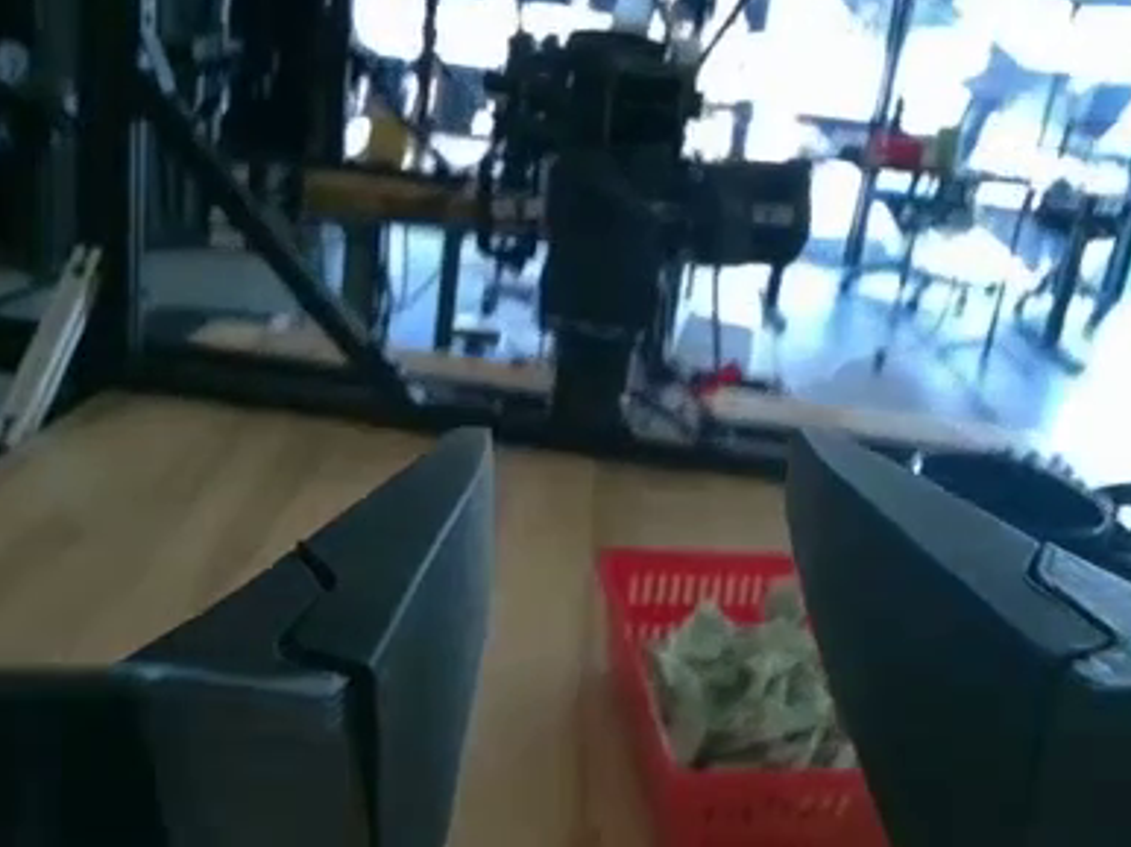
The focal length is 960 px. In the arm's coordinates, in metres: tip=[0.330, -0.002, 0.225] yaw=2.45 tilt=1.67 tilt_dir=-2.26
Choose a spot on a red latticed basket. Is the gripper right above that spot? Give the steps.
Red latticed basket: at (725, 807)
Going straight down, the gripper lands: below the image
Gap right in the image ~ 0.062 m
Gap up in the image ~ 0.176 m
Image right, in the arm's axes = (cos(yaw), sin(yaw)) = (cos(2.45), sin(2.45)) = (-0.770, 0.638)
Image up, in the arm's axes = (-sin(yaw), cos(yaw)) = (-0.638, -0.770)
Move = gap right * image right + gap up * image up = 0.062 * (-0.770, 0.638) + 0.176 * (-0.638, -0.770) = (-0.160, -0.096) m
Target = tip + move = (0.330, -0.002) + (-0.160, -0.096) = (0.170, -0.098) m
Length of the move = sqrt((-0.160)**2 + (-0.096)**2) = 0.187 m
Lined up (within 0.02 m)? 0.187 >= 0.02, so no
